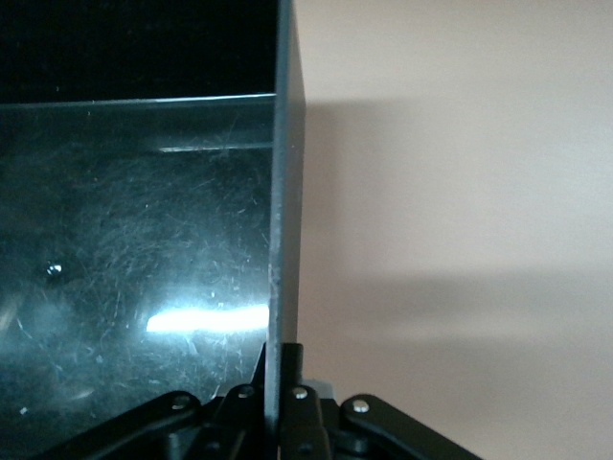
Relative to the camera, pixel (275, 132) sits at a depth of 12.2 centimetres.
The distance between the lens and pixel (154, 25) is 17.9 centimetres.
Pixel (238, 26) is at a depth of 18.1 centimetres.
